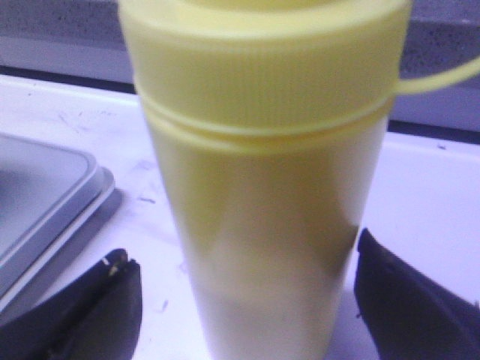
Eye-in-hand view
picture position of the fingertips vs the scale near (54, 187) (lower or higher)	Lower
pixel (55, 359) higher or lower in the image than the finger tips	Lower
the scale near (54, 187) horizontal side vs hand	Left
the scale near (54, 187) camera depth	0.226 meters
